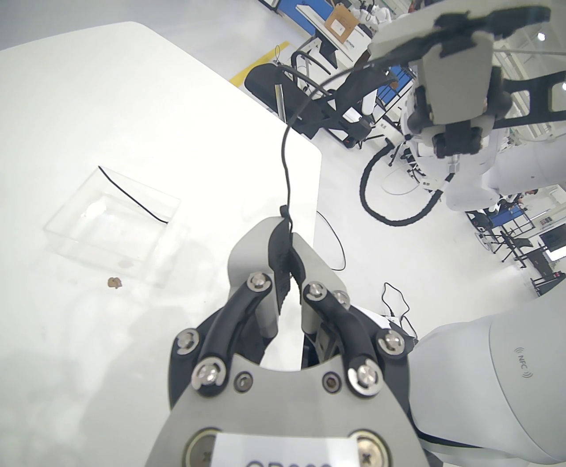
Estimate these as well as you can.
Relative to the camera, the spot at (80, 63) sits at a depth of thirteen inches.
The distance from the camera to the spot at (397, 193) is one hundred ten inches.
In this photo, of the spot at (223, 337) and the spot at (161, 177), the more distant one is the spot at (161, 177).
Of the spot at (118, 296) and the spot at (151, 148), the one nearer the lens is the spot at (118, 296).
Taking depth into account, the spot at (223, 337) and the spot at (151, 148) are fourteen inches apart.
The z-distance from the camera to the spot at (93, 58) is thirteen inches.
